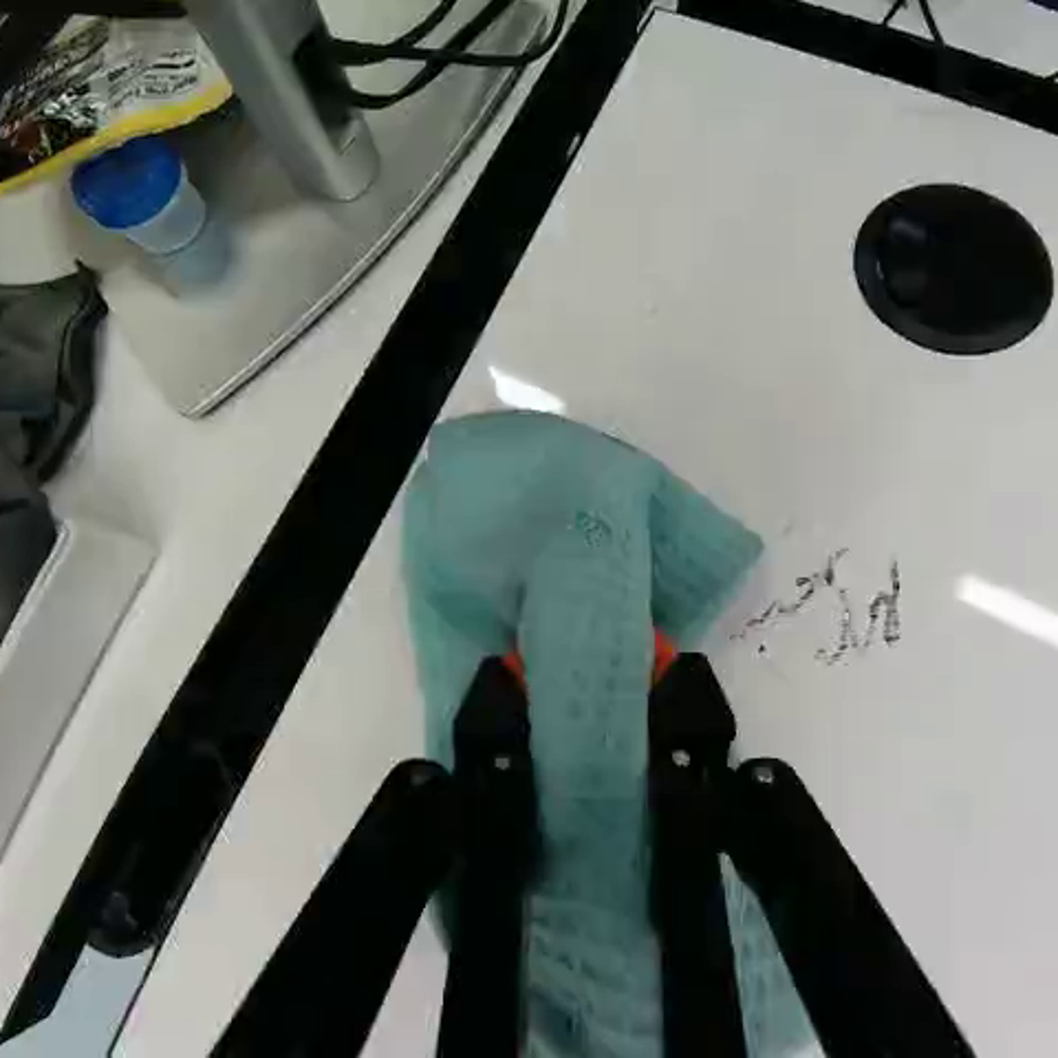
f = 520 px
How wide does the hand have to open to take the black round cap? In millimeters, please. 91
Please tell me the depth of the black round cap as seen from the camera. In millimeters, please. 235
